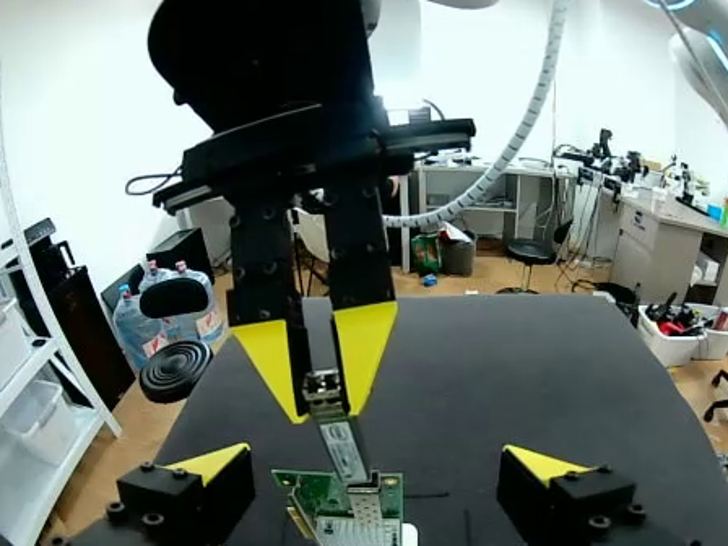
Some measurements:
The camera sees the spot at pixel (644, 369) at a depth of 36 centimeters.
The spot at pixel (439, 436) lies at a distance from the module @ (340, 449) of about 24 centimeters.
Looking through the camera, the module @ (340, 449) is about 13 centimeters away.
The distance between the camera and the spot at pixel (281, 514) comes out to 25 centimeters.
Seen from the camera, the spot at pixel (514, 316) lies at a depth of 51 centimeters.
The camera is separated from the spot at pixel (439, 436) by 32 centimeters.
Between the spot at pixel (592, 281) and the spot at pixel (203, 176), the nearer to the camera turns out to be the spot at pixel (203, 176).
